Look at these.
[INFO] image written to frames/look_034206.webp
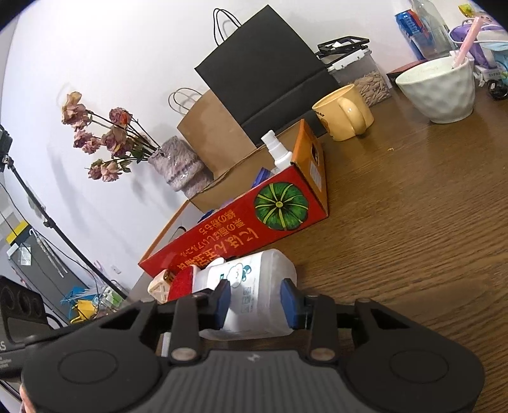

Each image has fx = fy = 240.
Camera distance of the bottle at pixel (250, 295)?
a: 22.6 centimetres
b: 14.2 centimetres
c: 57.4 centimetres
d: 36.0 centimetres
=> b
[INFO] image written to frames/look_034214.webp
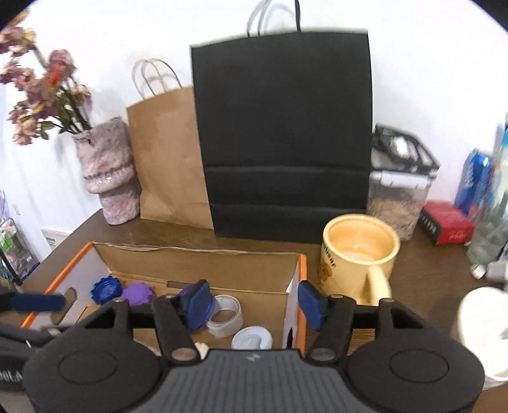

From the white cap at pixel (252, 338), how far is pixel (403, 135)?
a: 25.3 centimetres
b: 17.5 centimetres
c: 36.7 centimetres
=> c
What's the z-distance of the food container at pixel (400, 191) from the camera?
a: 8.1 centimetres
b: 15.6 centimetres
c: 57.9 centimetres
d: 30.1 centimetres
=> d
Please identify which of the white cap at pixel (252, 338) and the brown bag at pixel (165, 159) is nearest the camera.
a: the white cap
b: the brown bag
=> a
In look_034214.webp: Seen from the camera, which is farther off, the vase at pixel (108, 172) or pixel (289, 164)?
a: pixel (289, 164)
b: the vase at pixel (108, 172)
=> b
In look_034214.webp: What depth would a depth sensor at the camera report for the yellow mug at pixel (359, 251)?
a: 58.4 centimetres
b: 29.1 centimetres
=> b
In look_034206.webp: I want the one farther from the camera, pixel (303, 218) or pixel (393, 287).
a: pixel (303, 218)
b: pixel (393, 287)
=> a
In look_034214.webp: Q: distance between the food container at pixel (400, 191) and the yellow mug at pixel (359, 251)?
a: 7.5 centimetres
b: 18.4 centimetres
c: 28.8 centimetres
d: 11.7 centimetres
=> d
